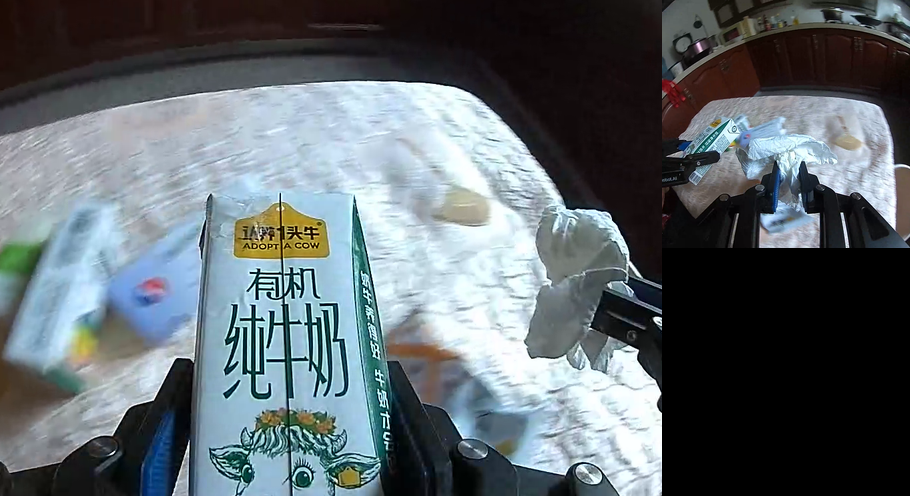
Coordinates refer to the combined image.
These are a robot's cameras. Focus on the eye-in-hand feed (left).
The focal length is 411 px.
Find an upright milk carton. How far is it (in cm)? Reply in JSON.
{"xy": [292, 372], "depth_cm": 9.4}
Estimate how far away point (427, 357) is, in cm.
24.2
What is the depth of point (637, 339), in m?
0.116
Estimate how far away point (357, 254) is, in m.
0.112
